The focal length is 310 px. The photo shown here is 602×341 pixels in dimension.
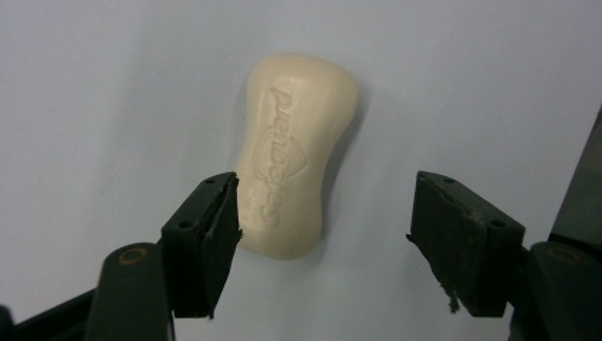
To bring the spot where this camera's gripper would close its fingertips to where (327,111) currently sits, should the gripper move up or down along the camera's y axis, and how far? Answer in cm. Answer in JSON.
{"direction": "up", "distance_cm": 3.3}

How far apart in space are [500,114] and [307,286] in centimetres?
12.7

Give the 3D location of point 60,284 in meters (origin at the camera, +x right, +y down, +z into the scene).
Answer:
(-0.146, 0.069, 0.185)

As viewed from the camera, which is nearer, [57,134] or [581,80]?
[581,80]

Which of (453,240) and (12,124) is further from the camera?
(12,124)

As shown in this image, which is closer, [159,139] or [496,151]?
[496,151]

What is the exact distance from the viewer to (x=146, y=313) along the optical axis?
52 millimetres

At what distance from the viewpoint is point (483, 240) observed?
0.224 ft

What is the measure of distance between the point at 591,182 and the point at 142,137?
8.85 inches

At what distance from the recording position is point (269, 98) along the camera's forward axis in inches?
5.21

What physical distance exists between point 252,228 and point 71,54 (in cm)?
15.4

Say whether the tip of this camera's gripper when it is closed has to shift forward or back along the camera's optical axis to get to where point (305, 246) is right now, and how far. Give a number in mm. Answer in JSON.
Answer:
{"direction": "forward", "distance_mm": 24}

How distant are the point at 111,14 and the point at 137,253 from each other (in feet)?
0.56

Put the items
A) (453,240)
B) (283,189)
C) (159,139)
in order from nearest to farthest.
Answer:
1. (453,240)
2. (283,189)
3. (159,139)

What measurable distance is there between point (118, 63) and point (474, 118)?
193 mm

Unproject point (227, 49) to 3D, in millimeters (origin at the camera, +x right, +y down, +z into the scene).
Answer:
(-39, -65, 165)

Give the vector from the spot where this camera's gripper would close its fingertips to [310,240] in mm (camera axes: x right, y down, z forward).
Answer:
(-6, 24, 24)

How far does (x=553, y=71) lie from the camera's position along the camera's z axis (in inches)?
5.57

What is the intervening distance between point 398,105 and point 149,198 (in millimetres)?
144

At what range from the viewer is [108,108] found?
17.7cm

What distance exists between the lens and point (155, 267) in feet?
0.20

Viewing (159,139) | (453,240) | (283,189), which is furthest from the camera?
(159,139)

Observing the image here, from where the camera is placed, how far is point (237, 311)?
0.549 feet

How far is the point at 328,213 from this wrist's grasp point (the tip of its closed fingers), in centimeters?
4.7

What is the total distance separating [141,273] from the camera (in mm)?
61

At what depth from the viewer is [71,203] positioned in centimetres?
18.2

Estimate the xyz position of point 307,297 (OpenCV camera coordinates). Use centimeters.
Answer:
(0.3, 6.6, 16.1)
